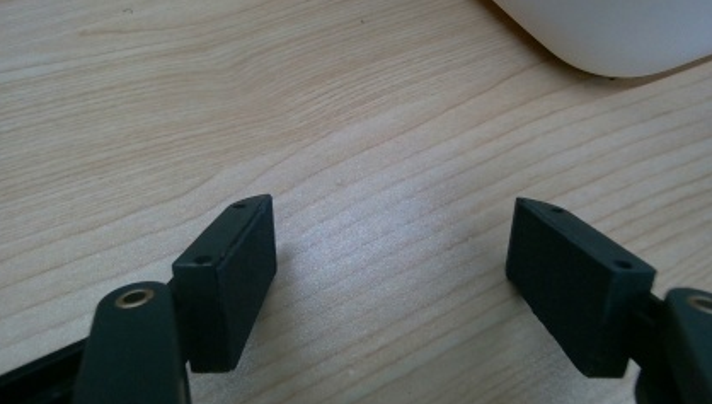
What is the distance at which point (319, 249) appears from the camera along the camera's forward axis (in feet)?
0.36

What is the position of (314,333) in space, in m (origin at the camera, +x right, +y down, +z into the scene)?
(-0.011, 0.035, 0.098)

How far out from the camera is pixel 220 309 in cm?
6.5

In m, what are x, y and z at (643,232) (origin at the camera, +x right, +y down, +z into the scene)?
(0.088, 0.009, 0.113)

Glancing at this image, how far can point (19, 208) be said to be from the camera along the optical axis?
11.5 cm

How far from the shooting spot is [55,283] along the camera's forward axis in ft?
0.34

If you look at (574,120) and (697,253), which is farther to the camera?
(574,120)

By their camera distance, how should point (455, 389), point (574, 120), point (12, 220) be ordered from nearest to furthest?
point (455, 389)
point (12, 220)
point (574, 120)

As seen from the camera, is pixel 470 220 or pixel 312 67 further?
pixel 312 67

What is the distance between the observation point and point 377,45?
0.500ft

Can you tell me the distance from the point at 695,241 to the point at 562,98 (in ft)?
0.21

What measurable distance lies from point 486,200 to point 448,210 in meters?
0.01

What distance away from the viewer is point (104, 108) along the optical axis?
0.14 m

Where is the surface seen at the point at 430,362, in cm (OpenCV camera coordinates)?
(1.9, 4.1, 9.5)

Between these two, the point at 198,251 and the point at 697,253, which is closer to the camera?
the point at 198,251

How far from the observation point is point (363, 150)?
12.7cm

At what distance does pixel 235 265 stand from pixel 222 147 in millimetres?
68

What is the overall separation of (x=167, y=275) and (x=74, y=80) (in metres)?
0.09

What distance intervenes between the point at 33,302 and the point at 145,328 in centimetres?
7.3

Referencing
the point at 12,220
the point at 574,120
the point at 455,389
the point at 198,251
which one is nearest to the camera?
the point at 198,251

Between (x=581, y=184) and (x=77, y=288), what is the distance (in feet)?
0.51

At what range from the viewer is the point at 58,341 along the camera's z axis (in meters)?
0.10

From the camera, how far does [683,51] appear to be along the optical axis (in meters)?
0.12
